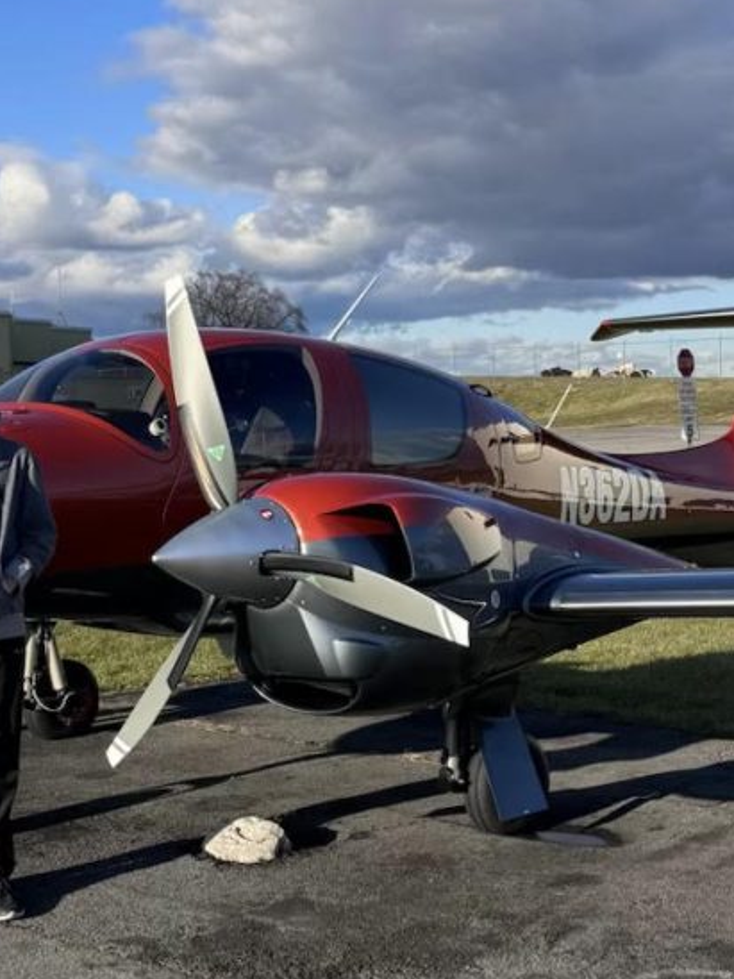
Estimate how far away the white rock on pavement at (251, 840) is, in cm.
602.3
